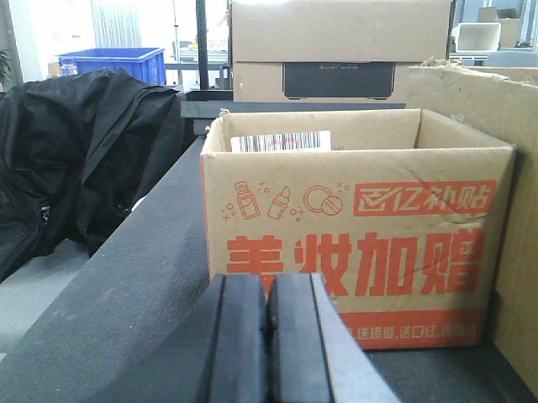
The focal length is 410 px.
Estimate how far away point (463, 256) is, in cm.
28.7
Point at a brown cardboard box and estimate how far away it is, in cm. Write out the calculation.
Location: (397, 34)
Edges: (233, 51), (445, 51)
Span in the image = 445 - 233 = 212 px
Physical span ≈ 44.8 cm
Depth = focal length · physical span / span in the image = 410 · 44.8 / 212 = 86.6 cm
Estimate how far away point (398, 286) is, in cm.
29.5
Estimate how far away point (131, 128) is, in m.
1.000
